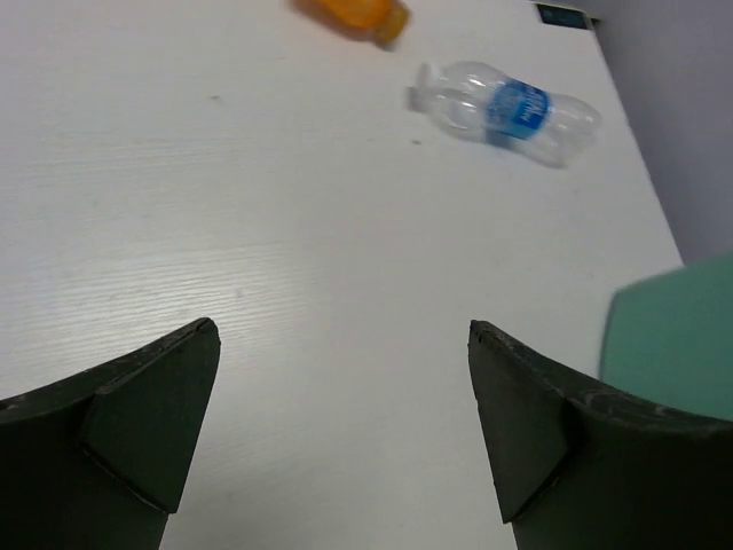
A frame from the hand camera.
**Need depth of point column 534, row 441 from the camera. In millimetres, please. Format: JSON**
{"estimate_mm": 92}

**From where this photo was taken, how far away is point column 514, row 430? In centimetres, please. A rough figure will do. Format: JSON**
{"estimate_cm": 10}

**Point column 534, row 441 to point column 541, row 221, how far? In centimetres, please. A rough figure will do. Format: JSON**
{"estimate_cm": 48}

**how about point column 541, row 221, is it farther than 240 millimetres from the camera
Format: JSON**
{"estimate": true}

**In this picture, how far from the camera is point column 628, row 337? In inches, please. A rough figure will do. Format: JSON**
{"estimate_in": 20}

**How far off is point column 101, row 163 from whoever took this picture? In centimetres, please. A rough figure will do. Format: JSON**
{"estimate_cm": 34}

